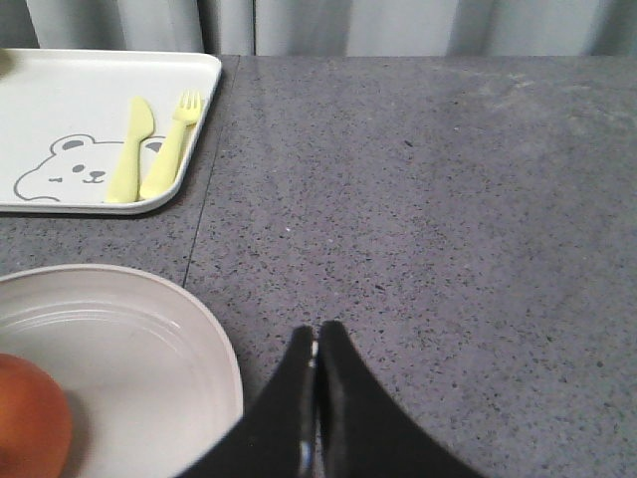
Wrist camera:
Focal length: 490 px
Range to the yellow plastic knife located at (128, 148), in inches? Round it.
roughly 16 in
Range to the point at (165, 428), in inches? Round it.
roughly 9 in
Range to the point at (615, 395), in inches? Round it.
roughly 10 in
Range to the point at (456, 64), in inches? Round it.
roughly 22 in
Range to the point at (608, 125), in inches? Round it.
roughly 19 in
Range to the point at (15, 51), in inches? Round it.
roughly 21 in
